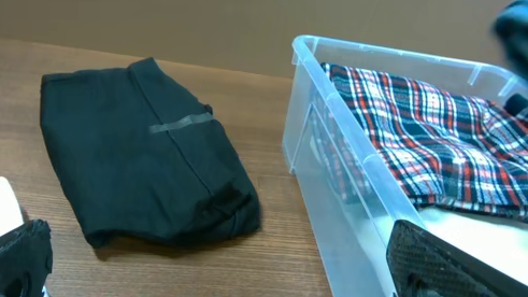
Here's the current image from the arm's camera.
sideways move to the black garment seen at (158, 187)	Left by 54 mm
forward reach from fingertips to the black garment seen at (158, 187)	165 mm
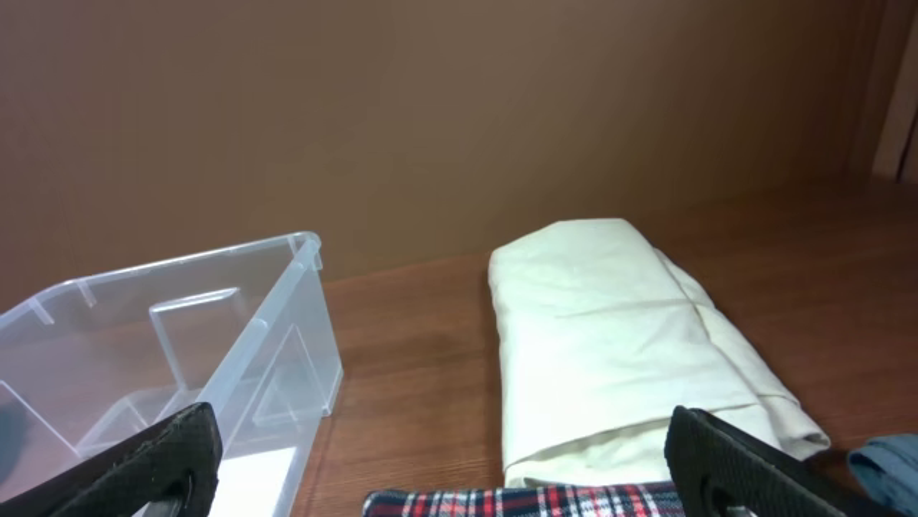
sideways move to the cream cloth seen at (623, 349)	Right by 119 mm
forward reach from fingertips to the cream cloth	203 mm
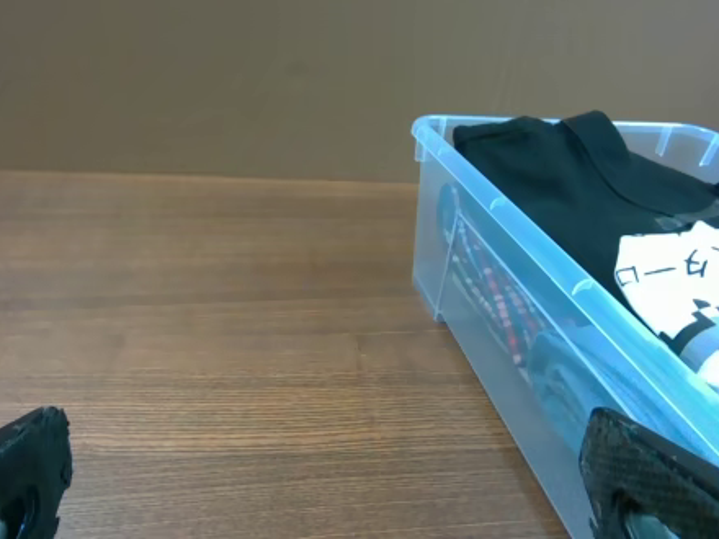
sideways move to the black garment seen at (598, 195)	Right by 190 mm
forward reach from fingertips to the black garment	283 mm
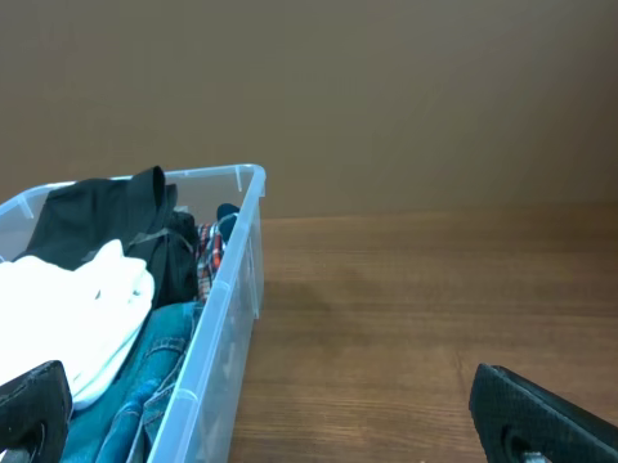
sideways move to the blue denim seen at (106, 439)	Left by 84 mm
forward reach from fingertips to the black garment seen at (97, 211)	314 mm
